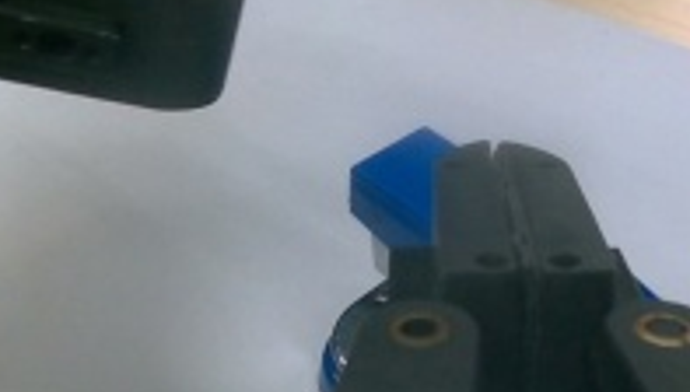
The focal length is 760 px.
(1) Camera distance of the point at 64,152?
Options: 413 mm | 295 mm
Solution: 295 mm
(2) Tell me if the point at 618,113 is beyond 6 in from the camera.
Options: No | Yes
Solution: Yes
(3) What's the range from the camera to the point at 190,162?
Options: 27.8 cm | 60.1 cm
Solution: 27.8 cm
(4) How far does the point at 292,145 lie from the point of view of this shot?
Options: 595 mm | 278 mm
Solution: 278 mm
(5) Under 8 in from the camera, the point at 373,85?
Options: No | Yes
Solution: No
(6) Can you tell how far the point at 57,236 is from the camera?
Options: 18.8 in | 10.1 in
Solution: 10.1 in
